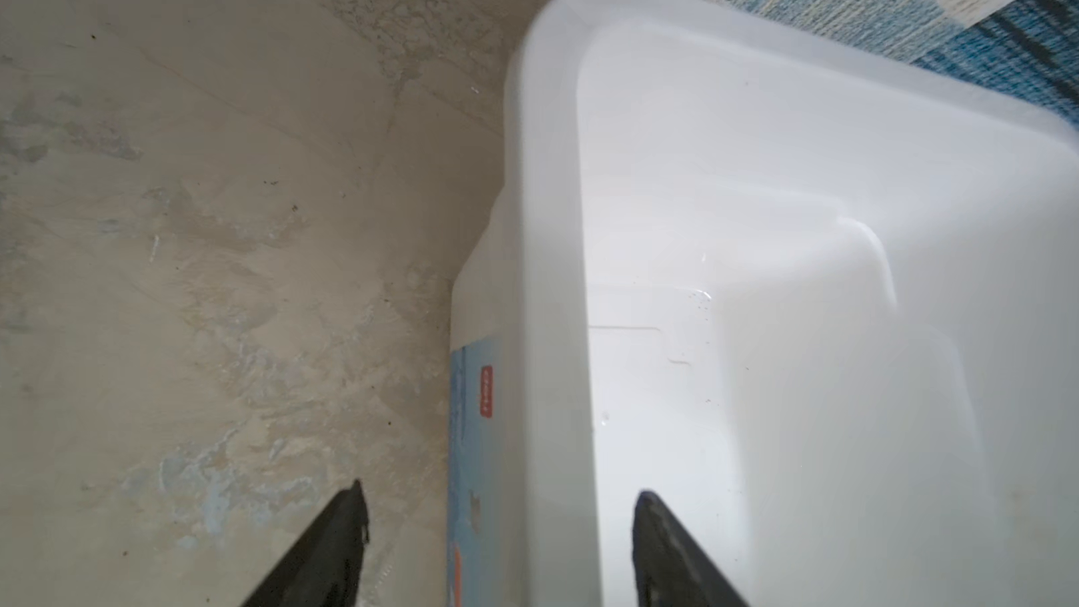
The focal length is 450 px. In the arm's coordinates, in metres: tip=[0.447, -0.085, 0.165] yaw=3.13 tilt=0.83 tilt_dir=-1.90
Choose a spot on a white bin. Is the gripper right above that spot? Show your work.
White bin: pixel (815, 211)
Spot straight below the gripper: (494, 521)
Error right in the picture ~ 0.168 m
Error up in the picture ~ 0.103 m
Picture right, in the arm's axes = (cos(yaw), sin(yaw)) = (cos(3.13), sin(3.13)) = (-1.000, 0.012)
Picture up, in the arm's axes = (-sin(yaw), cos(yaw)) = (-0.012, -1.000)
Move = error right * picture right + error up * picture up = 0.168 * (-1.000, 0.012) + 0.103 * (-0.012, -1.000) = (-0.169, -0.101) m
Goal = tip + move = (0.447, -0.085) + (-0.169, -0.101) = (0.278, -0.186) m
Distance to move = sqrt((-0.169)**2 + (-0.101)**2) = 0.197 m
Lined up (within 0.02 m)? 0.197 >= 0.02, so no
